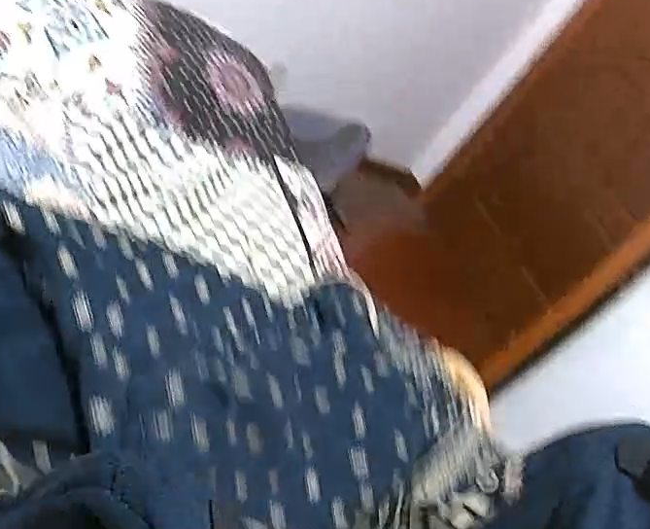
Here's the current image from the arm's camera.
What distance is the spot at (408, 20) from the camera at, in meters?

About 1.791 meters

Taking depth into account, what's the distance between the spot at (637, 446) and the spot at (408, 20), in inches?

About 68.8 inches

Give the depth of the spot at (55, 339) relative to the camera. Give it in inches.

About 10.5 inches

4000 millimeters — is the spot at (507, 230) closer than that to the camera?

Yes

